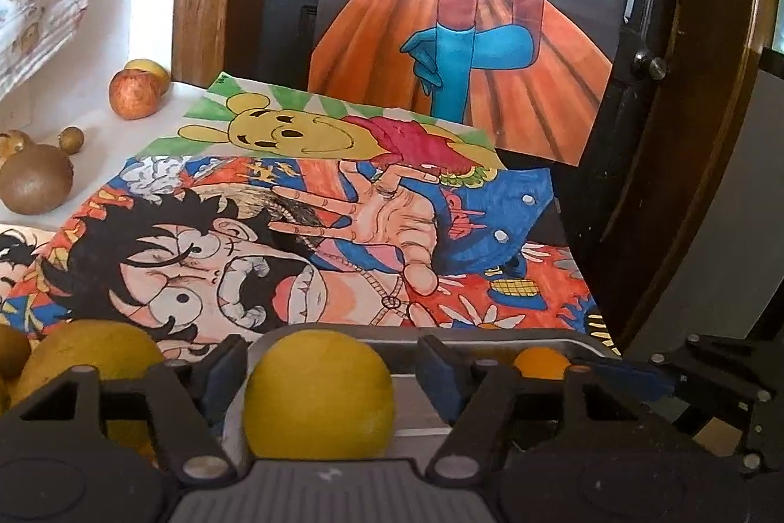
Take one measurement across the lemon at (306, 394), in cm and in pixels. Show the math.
Physical size ≈ 5.1 cm
Endpoints: (244, 394), (394, 394)
Apparent size = 394 - 244 = 150 px
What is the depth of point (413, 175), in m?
0.33
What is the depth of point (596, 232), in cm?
88.3
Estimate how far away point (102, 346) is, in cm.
12.6
